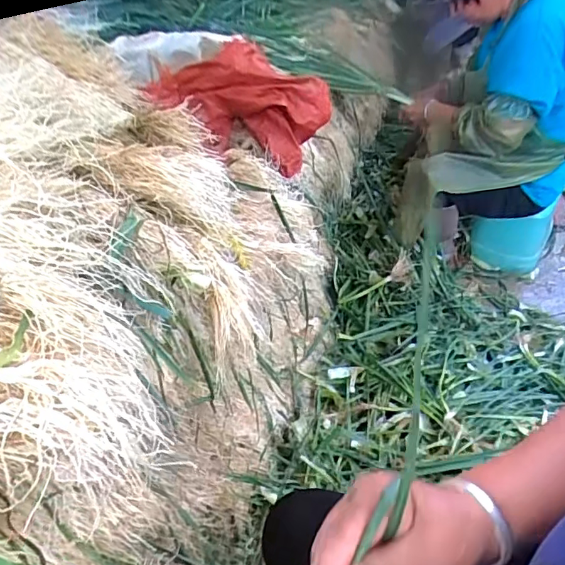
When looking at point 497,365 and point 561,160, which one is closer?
point 497,365

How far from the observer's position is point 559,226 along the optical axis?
6.290 ft

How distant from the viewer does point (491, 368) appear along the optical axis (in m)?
1.27

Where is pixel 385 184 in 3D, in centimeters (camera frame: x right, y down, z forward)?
(39.2, -37.3, 192.7)

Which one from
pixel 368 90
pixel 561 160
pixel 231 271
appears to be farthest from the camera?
pixel 368 90

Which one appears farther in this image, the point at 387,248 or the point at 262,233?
the point at 387,248

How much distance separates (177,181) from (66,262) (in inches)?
8.20

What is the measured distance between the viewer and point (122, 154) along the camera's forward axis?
56.1cm

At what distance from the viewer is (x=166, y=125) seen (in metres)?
0.63

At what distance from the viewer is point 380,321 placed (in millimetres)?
1497

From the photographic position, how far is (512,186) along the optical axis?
58.95 inches

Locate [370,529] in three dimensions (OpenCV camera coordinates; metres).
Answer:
(0.049, 0.139, 0.282)

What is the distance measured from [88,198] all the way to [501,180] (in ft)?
4.26

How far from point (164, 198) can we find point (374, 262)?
1.12 m

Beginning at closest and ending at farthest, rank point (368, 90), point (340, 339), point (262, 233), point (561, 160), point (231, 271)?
1. point (231, 271)
2. point (262, 233)
3. point (340, 339)
4. point (561, 160)
5. point (368, 90)

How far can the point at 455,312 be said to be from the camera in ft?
4.93

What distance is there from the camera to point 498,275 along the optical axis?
5.550ft

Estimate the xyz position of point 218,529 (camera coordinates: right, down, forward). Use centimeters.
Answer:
(-11.0, 42.4, 86.2)

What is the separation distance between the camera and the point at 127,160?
1.848ft

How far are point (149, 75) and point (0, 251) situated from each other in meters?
0.69

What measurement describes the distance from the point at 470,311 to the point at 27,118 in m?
1.36

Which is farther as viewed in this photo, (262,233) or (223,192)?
(262,233)

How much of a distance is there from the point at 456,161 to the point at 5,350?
1.40 meters
